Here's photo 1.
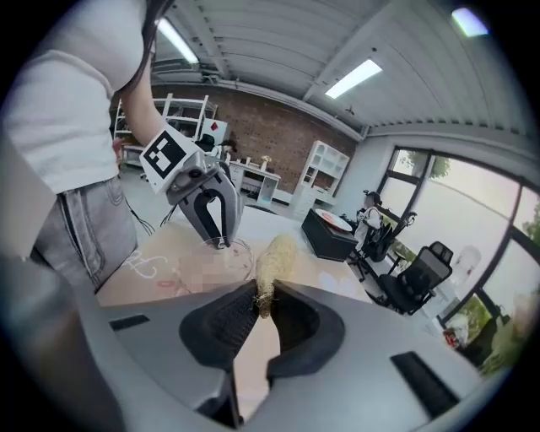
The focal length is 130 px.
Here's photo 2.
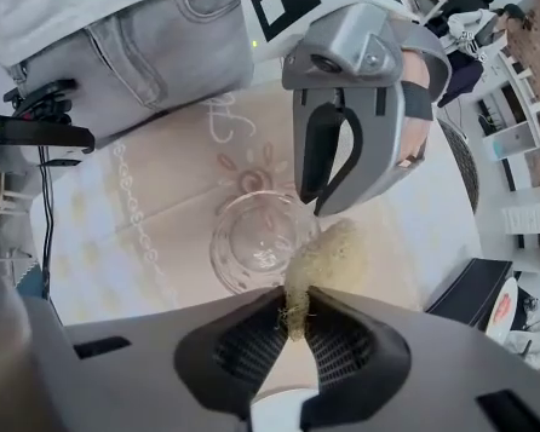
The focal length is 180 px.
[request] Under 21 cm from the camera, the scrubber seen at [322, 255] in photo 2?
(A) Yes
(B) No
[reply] (A)
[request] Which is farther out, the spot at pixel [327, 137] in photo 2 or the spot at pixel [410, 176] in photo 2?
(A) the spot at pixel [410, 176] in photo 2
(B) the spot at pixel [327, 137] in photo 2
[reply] (A)
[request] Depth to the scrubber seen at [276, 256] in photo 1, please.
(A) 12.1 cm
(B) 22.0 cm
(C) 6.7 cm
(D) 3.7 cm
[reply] (A)
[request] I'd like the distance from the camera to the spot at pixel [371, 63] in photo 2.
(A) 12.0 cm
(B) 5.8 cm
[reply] (B)
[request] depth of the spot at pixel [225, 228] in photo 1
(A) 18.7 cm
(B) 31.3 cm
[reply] (A)
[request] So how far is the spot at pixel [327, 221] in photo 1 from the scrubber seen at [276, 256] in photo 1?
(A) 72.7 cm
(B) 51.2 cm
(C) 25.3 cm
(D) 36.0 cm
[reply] (D)
